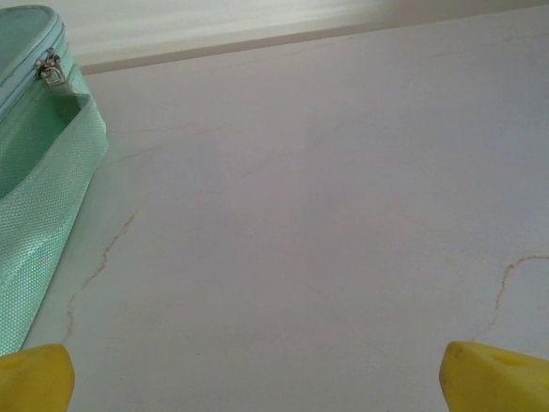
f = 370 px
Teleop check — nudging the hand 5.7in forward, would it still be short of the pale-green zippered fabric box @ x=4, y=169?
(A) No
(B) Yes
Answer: A
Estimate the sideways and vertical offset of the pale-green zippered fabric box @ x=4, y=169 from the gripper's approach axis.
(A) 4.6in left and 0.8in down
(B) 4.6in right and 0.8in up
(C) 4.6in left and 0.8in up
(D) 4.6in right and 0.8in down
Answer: C
